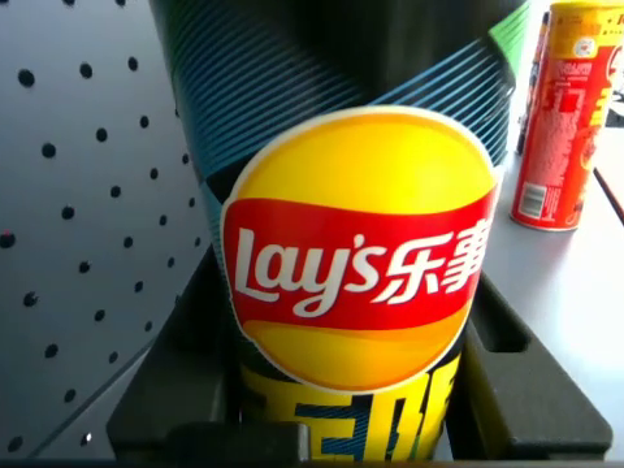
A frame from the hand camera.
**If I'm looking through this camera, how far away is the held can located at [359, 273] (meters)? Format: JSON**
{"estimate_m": 0.060}

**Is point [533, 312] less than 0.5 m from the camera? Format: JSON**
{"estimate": true}

